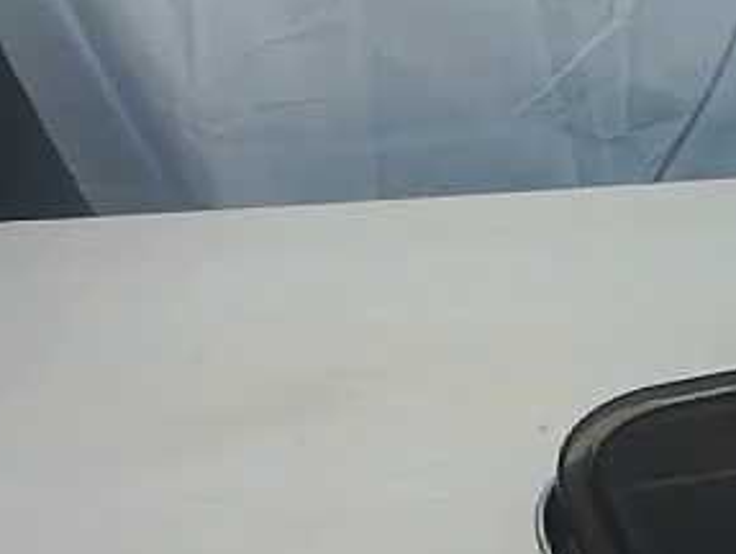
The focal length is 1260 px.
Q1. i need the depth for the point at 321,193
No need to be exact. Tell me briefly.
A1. About 777 mm from the camera.

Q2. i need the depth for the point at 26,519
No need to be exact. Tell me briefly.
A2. About 460 mm from the camera.

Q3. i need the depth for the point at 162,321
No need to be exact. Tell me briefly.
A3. About 581 mm from the camera.

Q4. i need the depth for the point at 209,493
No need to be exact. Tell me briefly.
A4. About 465 mm from the camera.

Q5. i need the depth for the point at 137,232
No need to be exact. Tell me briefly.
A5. About 665 mm from the camera.

